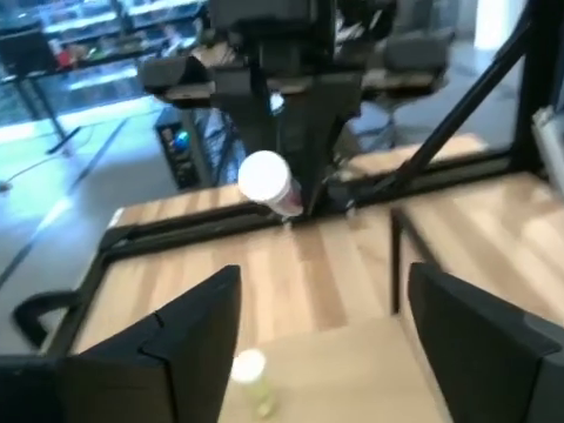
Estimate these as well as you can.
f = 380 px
Query: How wide is the white cap at (263, 170) from the gripper's point of view in cm? Format: JSON
Result: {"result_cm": 2.5}
Query: Find the distance between the white cap at (263, 170) and the camera. (in cm) Format: JSON
Result: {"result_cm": 17.9}
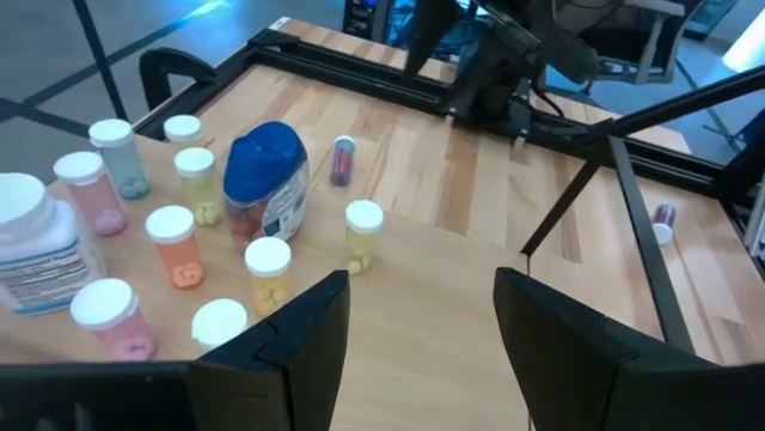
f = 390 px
Query: How wide is the pale yellow white-capped bottle at (365, 216) from the gripper's point of view in cm? Format: JSON
Result: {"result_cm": 2.2}
Query: Find the distance between the white cap at (104, 303) and the camera. (in cm) Format: JSON
Result: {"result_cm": 19.3}
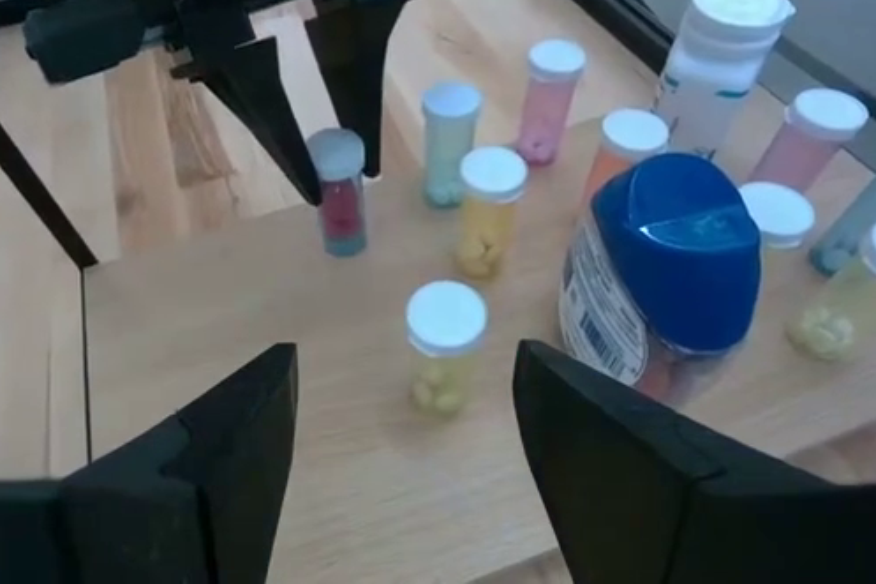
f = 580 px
Query: How wide is the slim vial at (556, 57) from the gripper's point of view in cm? Format: JSON
Result: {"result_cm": 2.2}
Query: Find the distance between the slim vial at (556, 57) and the camera. (in cm) Format: JSON
Result: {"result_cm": 27.2}
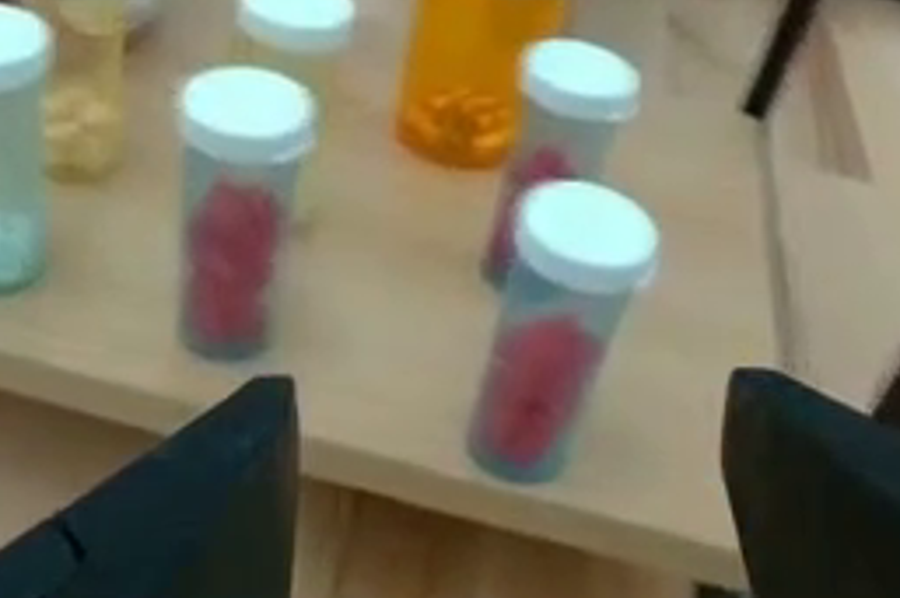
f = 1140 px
Query: Find the distance between the wide white cap at (586, 239) and the camera. (in cm) Format: JSON
Result: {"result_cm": 20.6}
